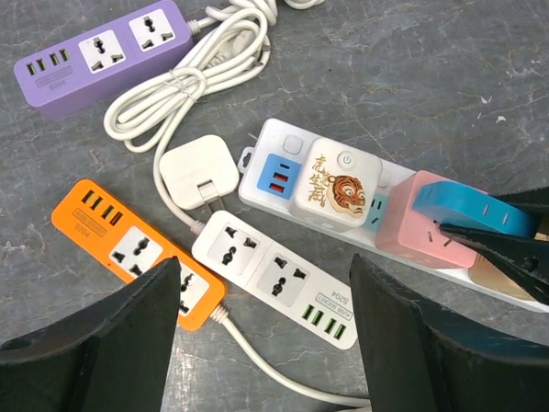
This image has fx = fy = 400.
Would the left-right distance between the long white power strip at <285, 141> and the pink cube at <409, 239> start shrinking if the long white power strip rolled toward the right of the picture?
1) yes 2) no
1)

If the long white power strip tows the pink cube at <409, 239> behind it, which way is the pair heading in the image, right or left?
1) right 2) left
2)

